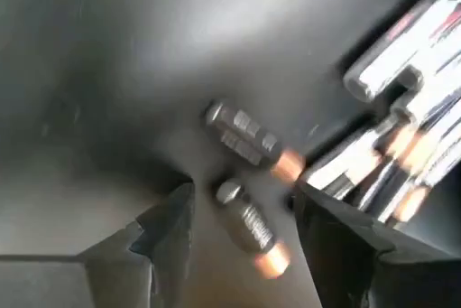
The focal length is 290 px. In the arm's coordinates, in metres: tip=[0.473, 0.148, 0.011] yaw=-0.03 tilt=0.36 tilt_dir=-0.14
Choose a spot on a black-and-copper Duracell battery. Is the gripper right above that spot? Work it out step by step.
Black-and-copper Duracell battery: pixel (253, 236)
Spot straight below the gripper: (240, 193)
Error right in the image ≈ 0.004 m
Error up in the image ≈ -0.019 m
Image right, in the arm's axes = (cos(yaw), sin(yaw)) = (cos(-0.03), sin(-0.03)) = (1.000, -0.030)
Image up, in the arm's axes = (-sin(yaw), cos(yaw)) = (0.030, 1.000)
Move = error right * image right + error up * image up = 0.004 * (1.000, -0.030) + (-0.019) * (0.030, 1.000) = (0.003, -0.019) m
Target = tip + move = (0.473, 0.148) + (0.003, -0.019) = (0.476, 0.129) m
Length of the move = sqrt(0.003^2 + (-0.019)^2) = 0.019 m
Lined up (within 0.02 m)? 0.019 < 0.02, so yes
